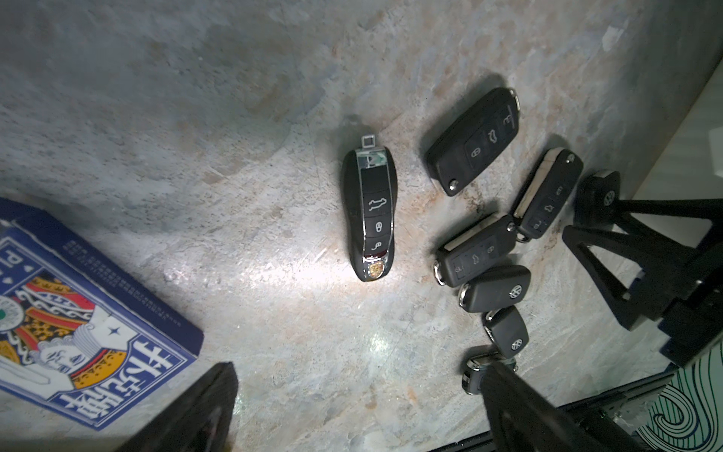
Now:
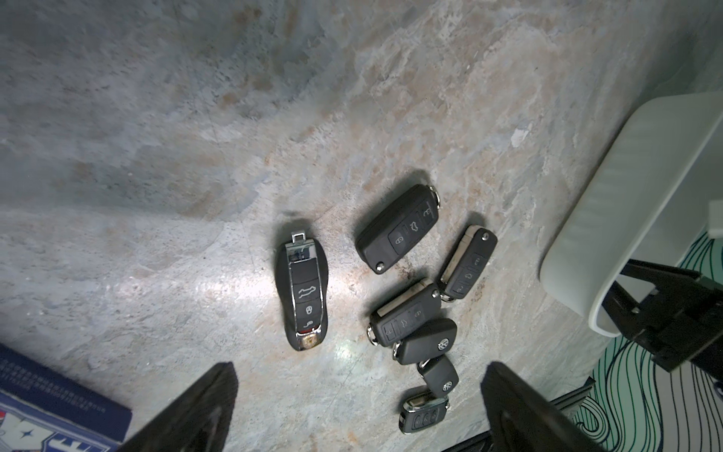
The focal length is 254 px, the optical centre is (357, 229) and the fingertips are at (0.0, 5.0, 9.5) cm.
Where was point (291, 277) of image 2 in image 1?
[362, 184]
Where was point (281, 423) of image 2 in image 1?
[342, 368]
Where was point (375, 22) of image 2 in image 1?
out of view
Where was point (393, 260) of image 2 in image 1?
[467, 178]
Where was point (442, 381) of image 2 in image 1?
[511, 338]
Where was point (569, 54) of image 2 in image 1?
out of view
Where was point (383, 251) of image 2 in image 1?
[457, 165]
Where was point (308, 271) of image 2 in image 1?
[379, 180]
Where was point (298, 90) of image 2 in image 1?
out of view
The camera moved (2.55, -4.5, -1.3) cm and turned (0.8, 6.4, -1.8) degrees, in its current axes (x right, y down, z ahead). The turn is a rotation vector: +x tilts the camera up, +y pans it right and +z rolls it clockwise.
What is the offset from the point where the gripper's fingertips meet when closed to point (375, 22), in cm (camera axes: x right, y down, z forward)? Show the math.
Match in image 1: out of view, so can't triangulate
Estimated depth ≈ 13.3 cm
Right of the camera ≈ 1.0 cm
Down from the camera ≈ -10.2 cm
From the fingertips = (right, down, depth) - fingertips = (1.0, -10.2, 13.3) - (0.0, 5.0, 9.5) = (1.0, -15.2, 3.8) cm
If I closed now, would that point be between the fingertips? no
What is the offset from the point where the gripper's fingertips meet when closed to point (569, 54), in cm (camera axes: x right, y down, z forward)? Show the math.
Match in image 1: out of view, so can't triangulate
Estimated depth ≈ 19.9 cm
Right of the camera ≈ 16.7 cm
Down from the camera ≈ -12.9 cm
From the fingertips = (right, down, depth) - fingertips = (16.7, -12.9, 19.9) - (0.0, 5.0, 9.5) = (16.7, -17.9, 10.4) cm
If I closed now, would that point be between the fingertips? no
